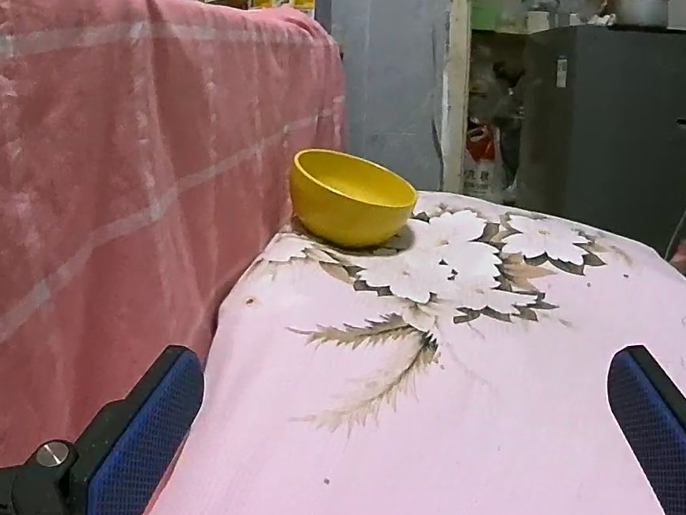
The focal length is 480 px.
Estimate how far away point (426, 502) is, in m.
0.21
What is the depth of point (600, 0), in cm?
200.1
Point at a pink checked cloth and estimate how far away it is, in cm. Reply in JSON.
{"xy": [28, 177], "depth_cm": 15.8}
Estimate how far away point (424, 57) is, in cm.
92.0
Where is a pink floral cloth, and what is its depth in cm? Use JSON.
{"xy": [408, 486], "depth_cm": 21.8}
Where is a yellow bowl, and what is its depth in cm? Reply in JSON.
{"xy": [351, 202], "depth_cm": 45.3}
